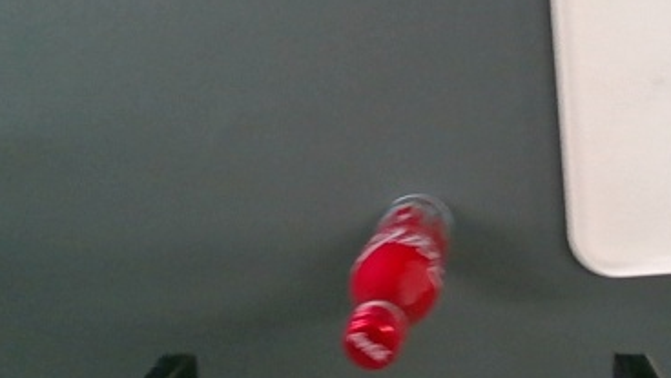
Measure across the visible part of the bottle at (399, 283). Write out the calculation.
Physical size: about 5.1 cm
Opposite edges: (357, 257), (433, 304)
Size in pixels = sqrt((433 - 357)^2 + (304 - 257)^2) = 89 px
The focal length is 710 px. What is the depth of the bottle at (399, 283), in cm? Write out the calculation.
Depth = focal length * physical size / size in pixels = 710 * 5.1 / 89 = 40.7 cm
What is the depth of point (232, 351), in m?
0.54
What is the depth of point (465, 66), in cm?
49.3
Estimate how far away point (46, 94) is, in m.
0.51
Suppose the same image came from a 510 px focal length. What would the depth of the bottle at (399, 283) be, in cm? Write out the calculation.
Depth = focal length * physical size / size in pixels = 510 * 5.1 / 89 = 29.2 cm
